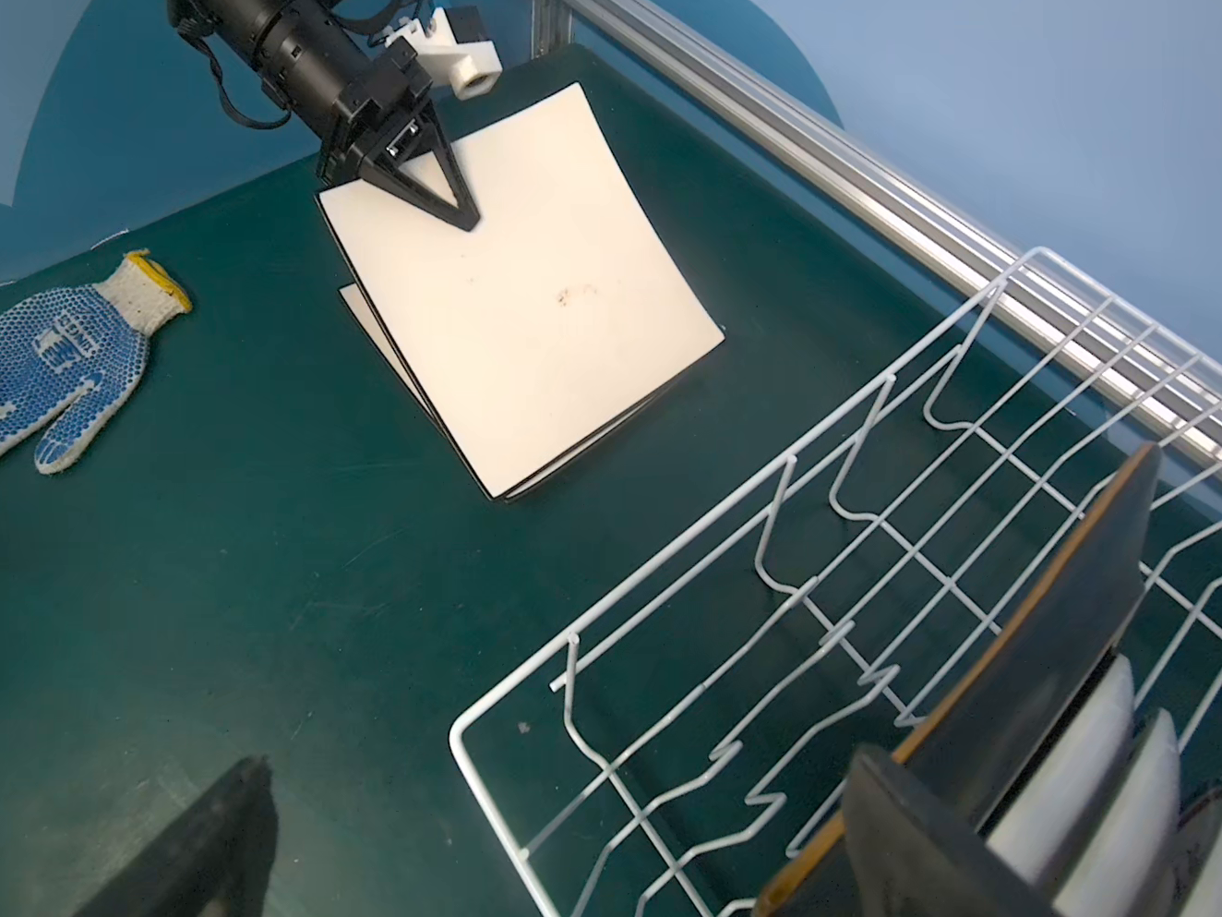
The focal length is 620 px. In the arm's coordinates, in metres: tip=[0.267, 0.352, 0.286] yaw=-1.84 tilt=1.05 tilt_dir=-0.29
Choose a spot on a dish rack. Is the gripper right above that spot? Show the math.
Dish rack: pixel (654, 750)
Spot straight below the gripper: (518, 839)
Error right in the image ≈ 0.075 m
Error up in the image ≈ 0.038 m
Image right, in the arm's axes = (cos(yaw), sin(yaw)) = (cos(-1.84), sin(-1.84)) = (-0.266, -0.964)
Image up, in the arm's axes = (-sin(yaw), cos(yaw)) = (0.964, -0.266)
Move = error right × image right + error up × image up = 0.075 × (-0.266, -0.964) + 0.038 × (0.964, -0.266) = (0.017, -0.082) m
Target = tip + move = (0.267, 0.352) + (0.017, -0.082) = (0.284, 0.270) m
Length of the move = √(0.017² + (-0.082)²) = 0.084 m
Lined up (within 0.02 m)? 0.084 ≥ 0.02, so no
